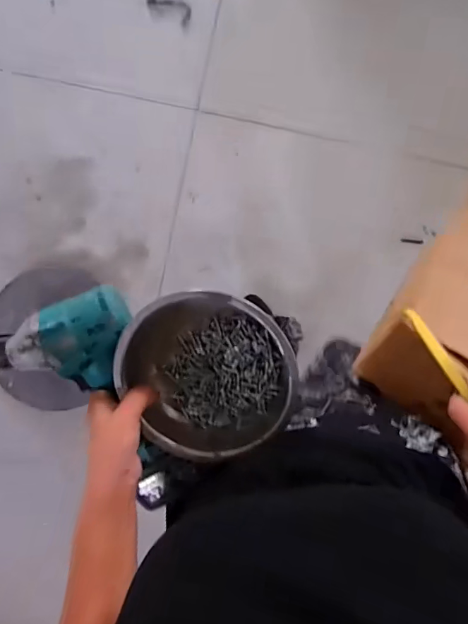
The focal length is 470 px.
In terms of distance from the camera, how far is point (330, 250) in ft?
4.819

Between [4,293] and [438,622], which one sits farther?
[4,293]

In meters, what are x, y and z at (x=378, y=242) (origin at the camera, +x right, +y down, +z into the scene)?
(0.440, -0.213, 1.440)

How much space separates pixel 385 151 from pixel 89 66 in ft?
3.027

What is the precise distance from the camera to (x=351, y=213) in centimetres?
144.6

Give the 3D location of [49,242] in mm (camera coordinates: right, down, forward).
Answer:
(-578, -217, 1503)

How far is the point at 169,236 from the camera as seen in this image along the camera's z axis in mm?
1463

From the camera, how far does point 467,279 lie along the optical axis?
24.37 inches

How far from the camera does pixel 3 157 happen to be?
4.767ft

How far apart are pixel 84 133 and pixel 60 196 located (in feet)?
0.672

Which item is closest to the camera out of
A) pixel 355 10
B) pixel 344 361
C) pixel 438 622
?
pixel 438 622

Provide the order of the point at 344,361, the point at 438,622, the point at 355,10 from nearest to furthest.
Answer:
the point at 438,622
the point at 344,361
the point at 355,10

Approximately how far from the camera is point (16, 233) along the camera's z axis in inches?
58.73

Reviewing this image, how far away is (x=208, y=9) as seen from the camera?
1.408 m

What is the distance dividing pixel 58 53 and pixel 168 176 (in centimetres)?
50.2

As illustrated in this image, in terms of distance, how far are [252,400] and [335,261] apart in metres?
1.036

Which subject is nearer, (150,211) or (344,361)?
(344,361)

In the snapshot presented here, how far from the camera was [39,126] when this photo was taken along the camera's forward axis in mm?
1449

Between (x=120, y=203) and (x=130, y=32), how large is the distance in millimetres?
495

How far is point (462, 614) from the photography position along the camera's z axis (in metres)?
0.267

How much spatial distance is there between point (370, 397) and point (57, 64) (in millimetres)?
1394

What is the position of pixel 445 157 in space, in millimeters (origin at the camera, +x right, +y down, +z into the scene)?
(628, -456, 1393)
